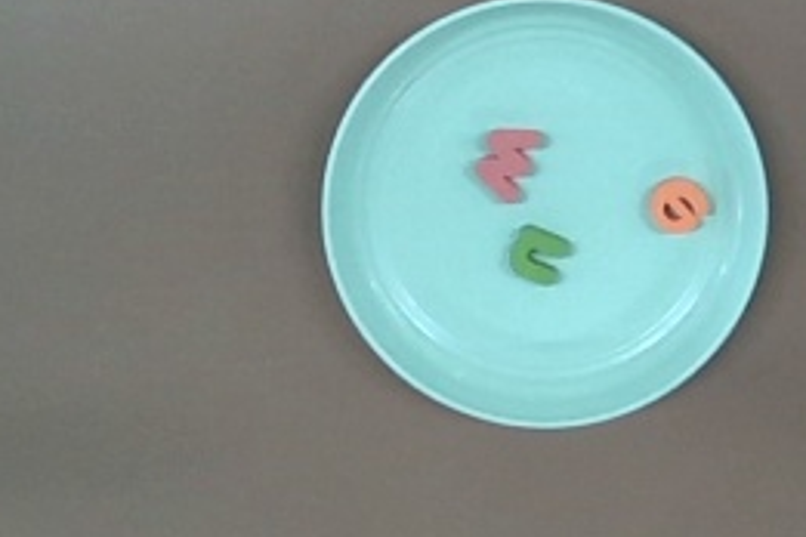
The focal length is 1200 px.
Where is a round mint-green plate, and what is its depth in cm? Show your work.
Pixel: (591, 344)
Edges: (322, 211), (767, 211)
Apparent span = 767 - 322 = 445 px
True span: about 19.9 cm
Depth = focal length * true span / apparent span = 1200 * 19.9 / 445 = 53.7 cm
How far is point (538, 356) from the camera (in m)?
0.571
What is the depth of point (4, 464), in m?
0.593
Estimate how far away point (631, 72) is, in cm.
53.8
